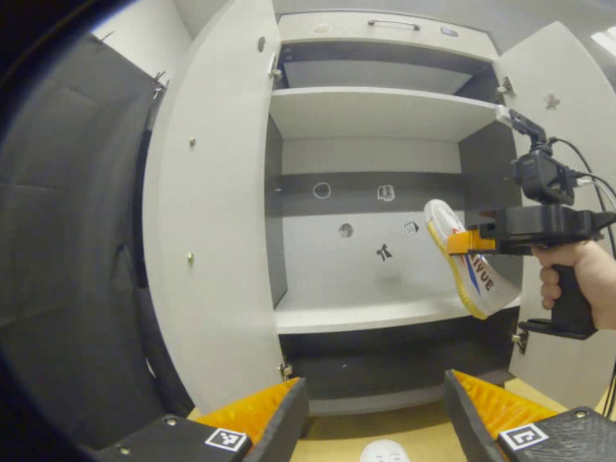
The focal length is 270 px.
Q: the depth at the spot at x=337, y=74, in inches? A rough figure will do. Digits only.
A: 23
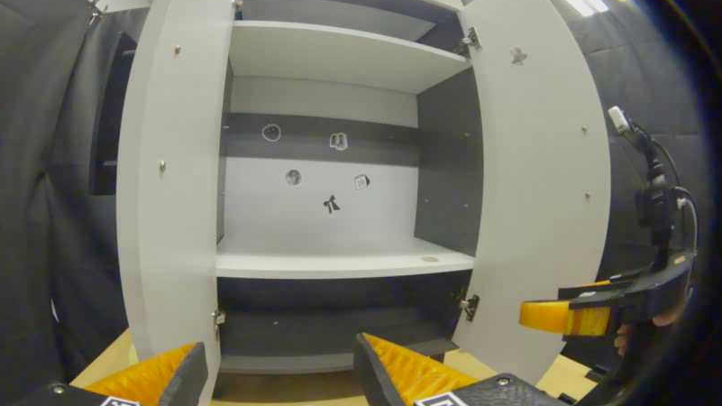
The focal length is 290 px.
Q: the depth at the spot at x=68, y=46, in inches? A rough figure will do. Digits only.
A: 16
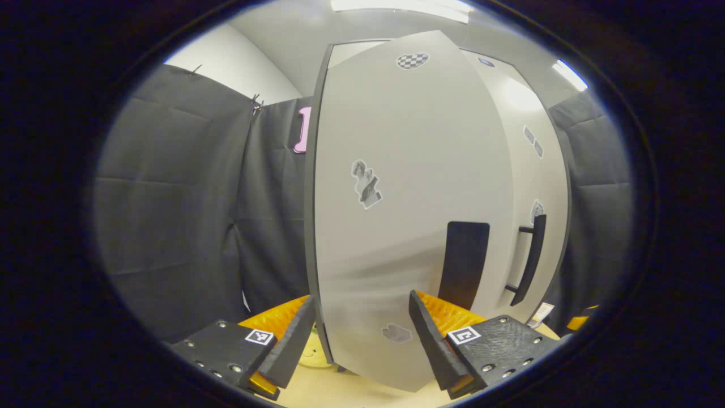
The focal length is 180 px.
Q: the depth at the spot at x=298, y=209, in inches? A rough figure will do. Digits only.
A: 35
